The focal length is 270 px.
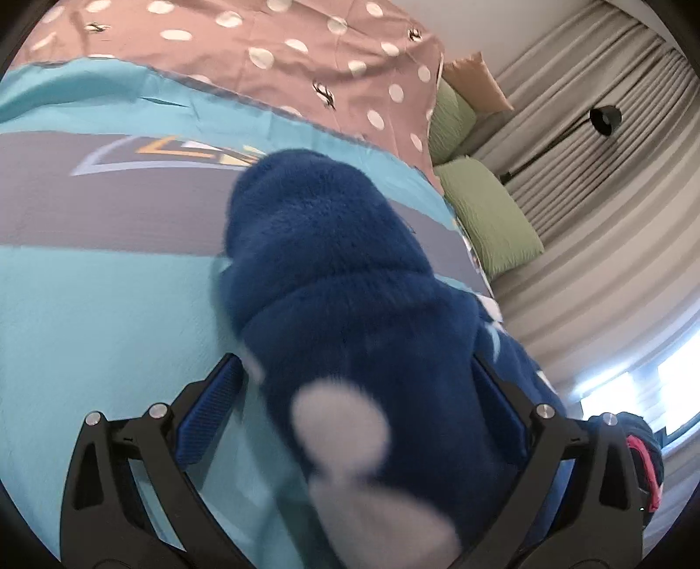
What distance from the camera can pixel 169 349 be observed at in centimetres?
9.7

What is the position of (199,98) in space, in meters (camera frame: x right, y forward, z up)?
(-0.249, 0.319, 0.295)

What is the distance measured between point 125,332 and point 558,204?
1340 millimetres

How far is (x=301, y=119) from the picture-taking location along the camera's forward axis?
0.473 m

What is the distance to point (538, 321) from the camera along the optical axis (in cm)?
100.1

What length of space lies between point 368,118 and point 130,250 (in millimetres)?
737

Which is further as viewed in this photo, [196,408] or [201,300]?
[201,300]

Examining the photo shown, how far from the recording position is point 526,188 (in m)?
1.007

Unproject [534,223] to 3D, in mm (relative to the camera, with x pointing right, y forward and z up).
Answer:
(826, 988, 244)

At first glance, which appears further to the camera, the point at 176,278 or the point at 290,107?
the point at 290,107

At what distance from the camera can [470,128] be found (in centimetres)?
111.4

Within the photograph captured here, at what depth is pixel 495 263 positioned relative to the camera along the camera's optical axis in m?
0.873

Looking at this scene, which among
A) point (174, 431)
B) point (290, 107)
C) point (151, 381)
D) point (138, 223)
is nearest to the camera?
point (174, 431)

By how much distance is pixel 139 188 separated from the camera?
0.125 metres

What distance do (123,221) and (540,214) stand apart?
52.01 inches

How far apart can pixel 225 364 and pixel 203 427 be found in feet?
0.102

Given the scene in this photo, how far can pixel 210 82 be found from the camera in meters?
0.326

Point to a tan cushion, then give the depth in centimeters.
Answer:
(477, 79), 85.3 centimeters
